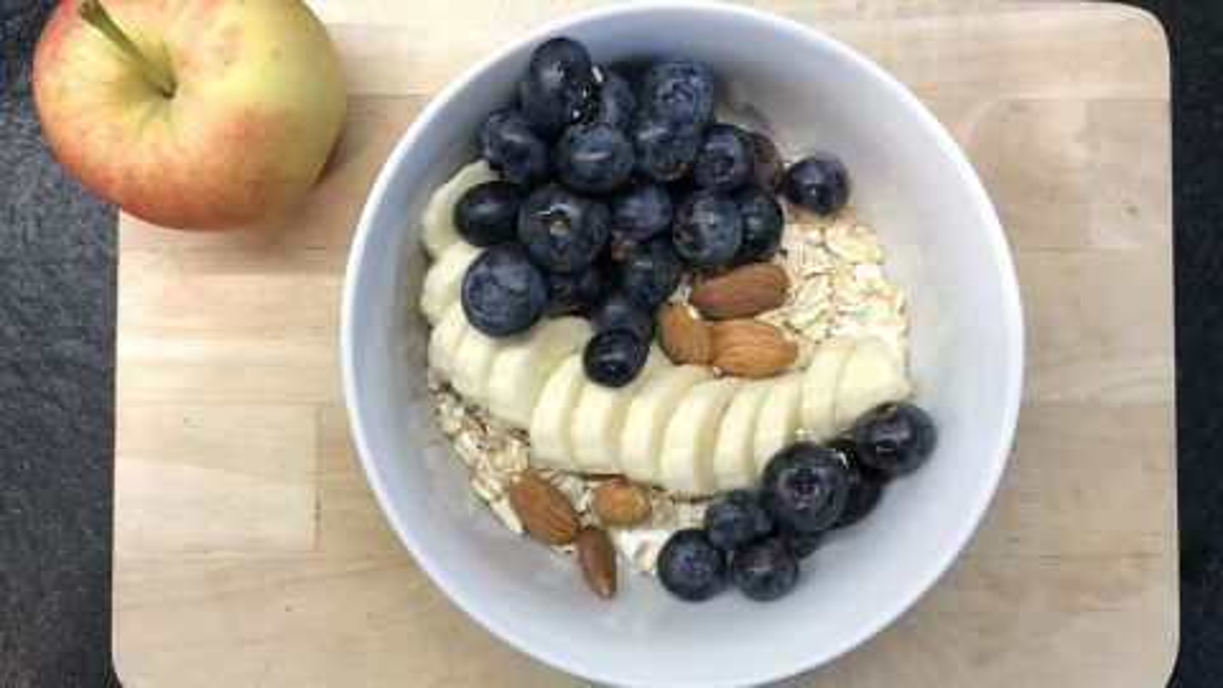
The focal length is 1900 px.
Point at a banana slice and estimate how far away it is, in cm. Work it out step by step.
Pixel: (605, 421)
Edges: (582, 470), (653, 350)
Size in pixels = sqrt((653 - 582)^2 + (470 - 350)^2) = 139 px
Actual size ≈ 3.0 cm
Distance from the camera = focal length * actual size / size in pixels = 1900 * 3.0 / 139 = 41.0 cm
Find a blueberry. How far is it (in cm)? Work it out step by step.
Pixel: (556, 87)
Edges: (546, 138), (566, 39)
Size in pixels = sqrt((566 - 546)^2 + (138 - 39)^2) = 101 px
Actual size ≈ 2.1 cm
Distance from the camera = focal length * actual size / size in pixels = 1900 * 2.1 / 101 = 39.5 cm
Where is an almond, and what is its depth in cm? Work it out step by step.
Pixel: (742, 291)
Edges: (694, 304), (788, 279)
Size in pixels = sqrt((788 - 694)^2 + (304 - 279)^2) = 97 px
Actual size ≈ 2.1 cm
Distance from the camera = focal length * actual size / size in pixels = 1900 * 2.1 / 97 = 41.1 cm
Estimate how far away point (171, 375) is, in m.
0.429
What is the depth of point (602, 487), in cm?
42.1
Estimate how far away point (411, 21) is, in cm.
42.7
